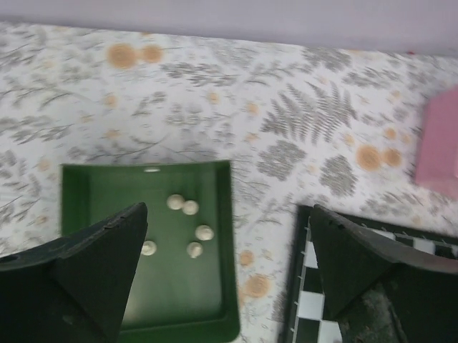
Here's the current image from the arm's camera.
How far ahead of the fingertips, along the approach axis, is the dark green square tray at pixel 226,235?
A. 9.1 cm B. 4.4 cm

A

